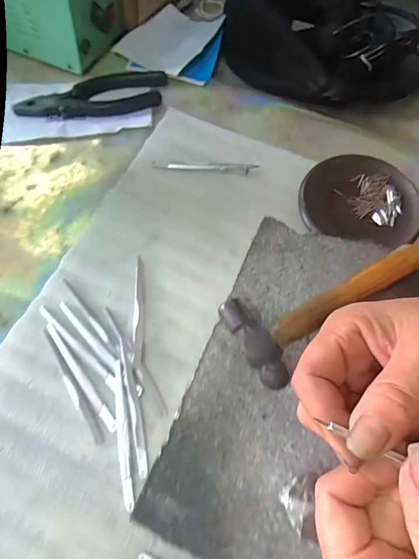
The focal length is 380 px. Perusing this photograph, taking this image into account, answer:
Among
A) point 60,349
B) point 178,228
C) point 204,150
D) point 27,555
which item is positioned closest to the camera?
point 27,555

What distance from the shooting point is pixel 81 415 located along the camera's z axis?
0.292 meters

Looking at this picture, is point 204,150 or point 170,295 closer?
point 170,295

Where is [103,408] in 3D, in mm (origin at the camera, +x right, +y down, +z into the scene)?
(-82, 99, 295)

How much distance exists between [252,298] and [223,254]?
3.45 inches

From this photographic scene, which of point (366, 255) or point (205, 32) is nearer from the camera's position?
point (366, 255)

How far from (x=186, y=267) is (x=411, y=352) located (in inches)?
8.30

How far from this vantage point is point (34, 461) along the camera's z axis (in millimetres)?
277

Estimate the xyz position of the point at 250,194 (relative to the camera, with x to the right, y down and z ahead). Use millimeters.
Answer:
(41, -84, 380)

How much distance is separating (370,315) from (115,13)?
461 mm

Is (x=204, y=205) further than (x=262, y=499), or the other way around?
(x=204, y=205)

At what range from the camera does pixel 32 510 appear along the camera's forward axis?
0.265 metres

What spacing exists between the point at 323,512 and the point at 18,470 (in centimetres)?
21.8

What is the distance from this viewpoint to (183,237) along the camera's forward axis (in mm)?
357

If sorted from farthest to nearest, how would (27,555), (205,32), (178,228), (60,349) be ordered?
(205,32) → (178,228) → (60,349) → (27,555)

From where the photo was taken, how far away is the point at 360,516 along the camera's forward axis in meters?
0.164

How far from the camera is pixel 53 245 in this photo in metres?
0.360

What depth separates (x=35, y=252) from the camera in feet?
1.174

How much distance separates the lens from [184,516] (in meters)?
0.221

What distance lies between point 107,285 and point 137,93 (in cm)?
23.4

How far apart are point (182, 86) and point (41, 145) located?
17.2 centimetres

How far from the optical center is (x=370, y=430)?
15.8cm

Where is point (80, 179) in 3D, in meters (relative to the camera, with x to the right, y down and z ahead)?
(-0.133, -0.103, 0.393)
